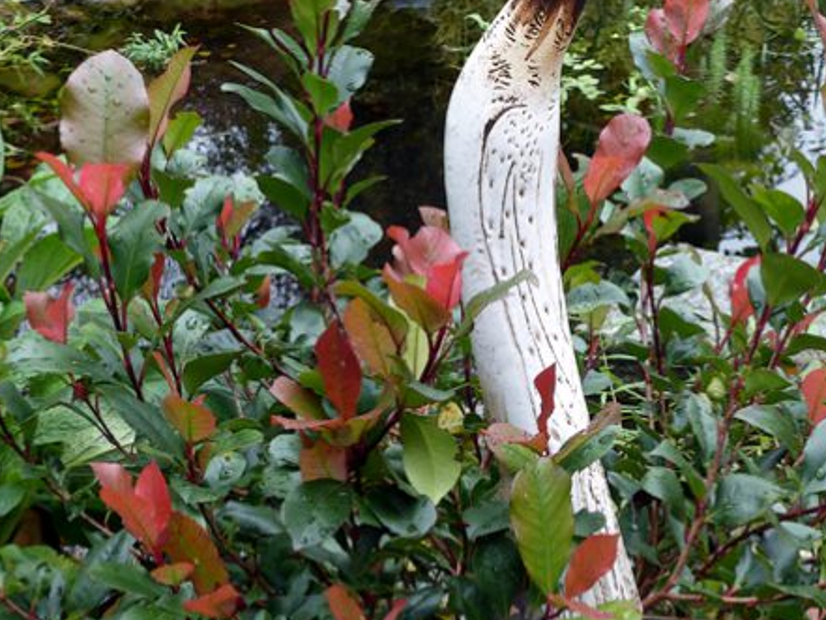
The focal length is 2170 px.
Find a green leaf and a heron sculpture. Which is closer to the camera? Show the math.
Green leaf: at (542, 521), depth ≈ 124.6 cm
Heron sculpture: at (519, 126), depth ≈ 145.3 cm
Compare the depths: 124.6 < 145.3
Answer: green leaf
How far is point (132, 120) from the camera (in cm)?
137.6
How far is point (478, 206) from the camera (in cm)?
145.7
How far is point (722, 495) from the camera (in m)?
1.454
